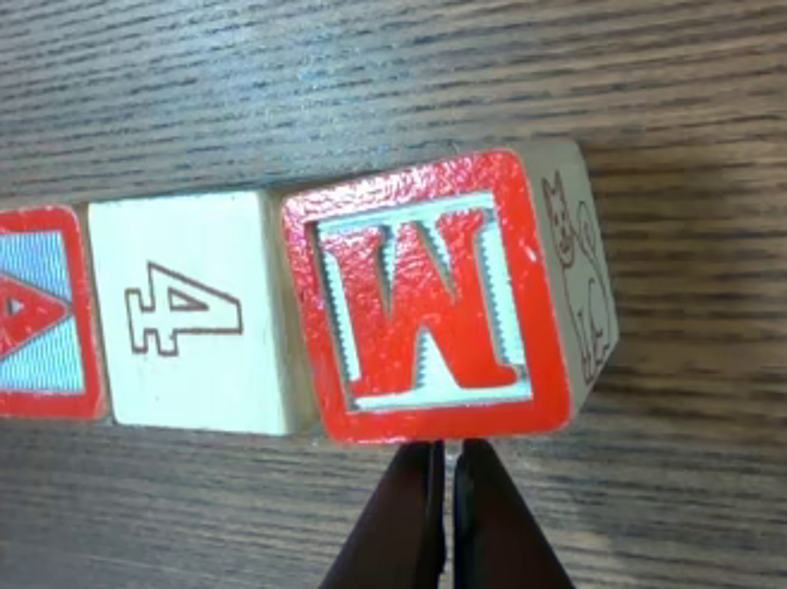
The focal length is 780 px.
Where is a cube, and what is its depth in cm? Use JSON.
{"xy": [446, 250], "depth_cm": 8.1}
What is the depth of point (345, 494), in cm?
12.6
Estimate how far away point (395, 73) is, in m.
0.115
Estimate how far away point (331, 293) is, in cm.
8.7
